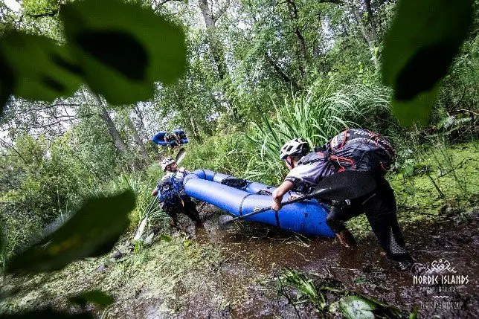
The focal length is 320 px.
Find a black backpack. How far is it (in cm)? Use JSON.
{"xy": [361, 151], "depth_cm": 224.4}
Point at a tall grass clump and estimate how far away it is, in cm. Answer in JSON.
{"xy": [311, 124], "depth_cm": 357.4}
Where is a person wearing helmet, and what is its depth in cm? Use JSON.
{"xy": [346, 210], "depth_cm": 257.9}
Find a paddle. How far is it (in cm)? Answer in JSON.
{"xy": [326, 191], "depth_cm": 237.7}
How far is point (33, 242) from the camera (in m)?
0.657
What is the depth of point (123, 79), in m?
0.625
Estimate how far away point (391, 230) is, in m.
2.349
